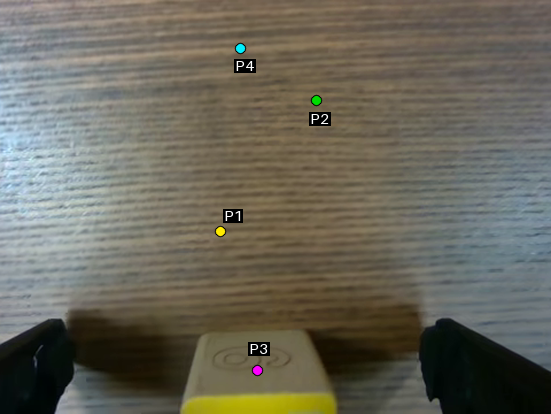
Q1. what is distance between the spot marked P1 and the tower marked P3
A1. 4 centimeters

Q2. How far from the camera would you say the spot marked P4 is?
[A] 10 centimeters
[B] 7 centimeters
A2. [A]

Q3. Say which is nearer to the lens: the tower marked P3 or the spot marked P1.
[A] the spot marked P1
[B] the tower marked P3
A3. [B]

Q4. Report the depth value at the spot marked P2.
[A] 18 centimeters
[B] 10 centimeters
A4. [B]

